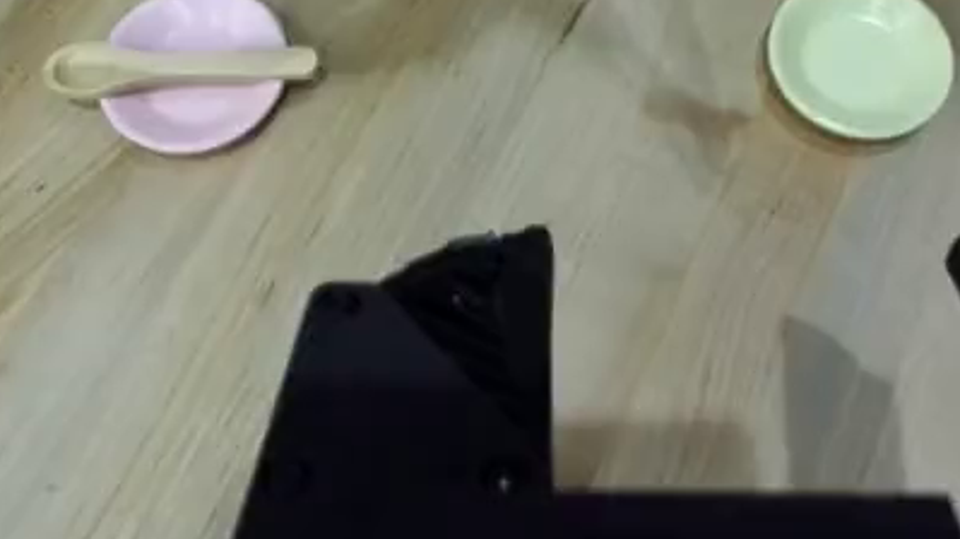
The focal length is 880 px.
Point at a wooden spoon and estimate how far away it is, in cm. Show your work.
Location: (95, 73)
Edge pixels: (44, 72), (318, 72)
Span in pixels = 318 − 44 = 274 px
Actual span ≈ 11.3 cm
Depth = focal length × actual span ÷ span in pixels = 880 × 11.3 ÷ 274 = 36.3 cm
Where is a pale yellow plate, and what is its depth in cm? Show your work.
Location: (860, 51)
Edge pixels: (768, 57), (951, 57)
Span in pixels = 951 − 768 = 183 px
Actual span ≈ 7.9 cm
Depth = focal length × actual span ÷ span in pixels = 880 × 7.9 ÷ 183 = 38.0 cm
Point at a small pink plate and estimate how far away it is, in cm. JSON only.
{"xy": [186, 121], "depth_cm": 36.6}
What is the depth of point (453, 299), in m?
0.17
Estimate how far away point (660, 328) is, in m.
0.34
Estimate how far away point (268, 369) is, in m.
0.34
